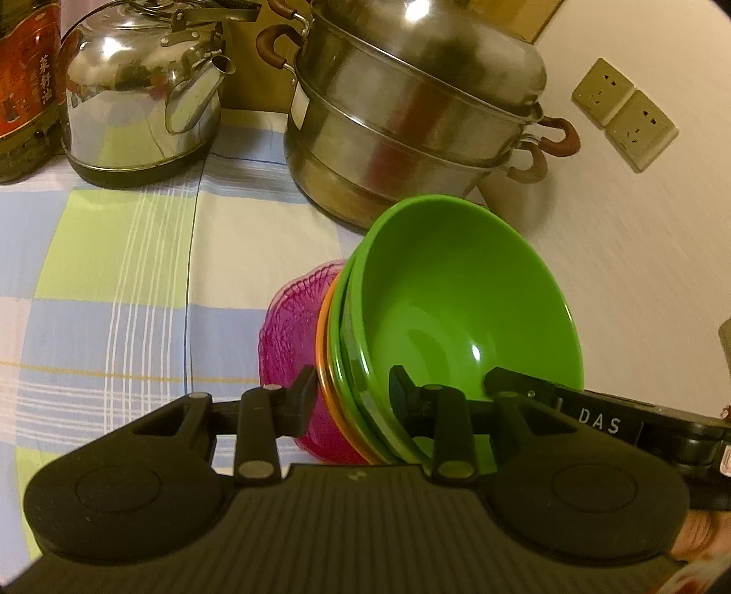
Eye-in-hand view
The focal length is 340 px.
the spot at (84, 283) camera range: 260 millimeters
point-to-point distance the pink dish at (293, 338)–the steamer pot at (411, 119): 222 millimeters
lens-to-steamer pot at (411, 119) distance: 279 millimeters
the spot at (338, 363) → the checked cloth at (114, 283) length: 275 millimeters
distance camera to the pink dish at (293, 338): 286 millimeters
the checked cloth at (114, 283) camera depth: 274 millimeters
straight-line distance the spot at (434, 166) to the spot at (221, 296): 246 millimeters
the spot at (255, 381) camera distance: 283 millimeters
